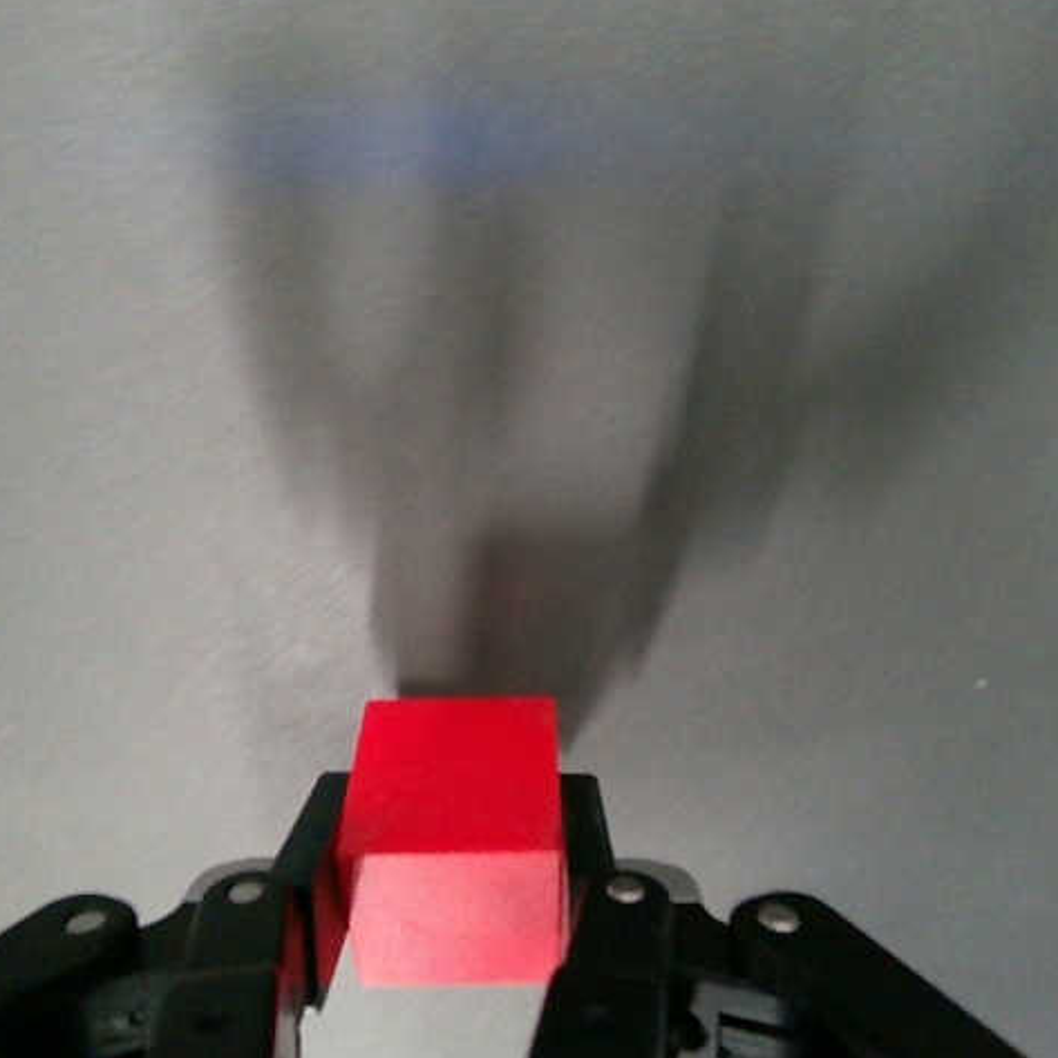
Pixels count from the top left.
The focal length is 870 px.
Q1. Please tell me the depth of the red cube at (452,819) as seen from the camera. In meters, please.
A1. 0.134 m from the camera.

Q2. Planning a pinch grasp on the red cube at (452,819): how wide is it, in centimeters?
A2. Around 3.4 cm across.

